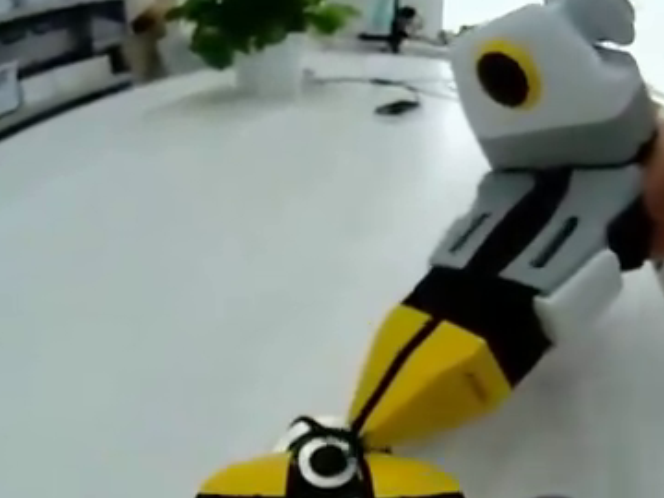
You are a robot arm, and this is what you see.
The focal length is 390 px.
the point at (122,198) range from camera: 336 millimetres
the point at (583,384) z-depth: 161 millimetres
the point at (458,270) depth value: 139 millimetres
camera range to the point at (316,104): 642 millimetres
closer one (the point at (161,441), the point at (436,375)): The point at (436,375)
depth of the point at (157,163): 413 millimetres
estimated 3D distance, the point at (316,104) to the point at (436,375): 612 millimetres
